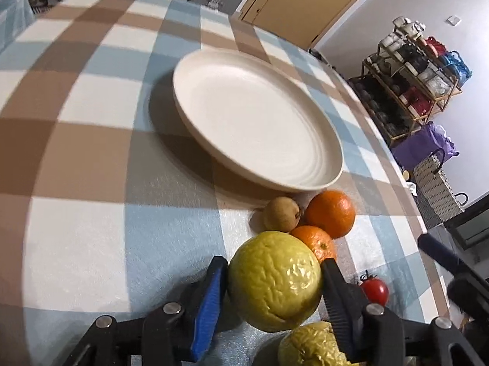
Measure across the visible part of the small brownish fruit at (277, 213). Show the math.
Real size ≈ 2.8 cm
Edge pixels: (262, 211), (300, 216)
Apparent size = √((300 − 262)² + (216 − 211)²) = 38 px
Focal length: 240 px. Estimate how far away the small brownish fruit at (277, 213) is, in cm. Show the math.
Depth = focal length × real size / apparent size = 240 × 2.8 / 38 = 17.7 cm
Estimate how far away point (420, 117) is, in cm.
135.8
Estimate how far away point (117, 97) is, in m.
0.16
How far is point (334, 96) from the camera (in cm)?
46.0
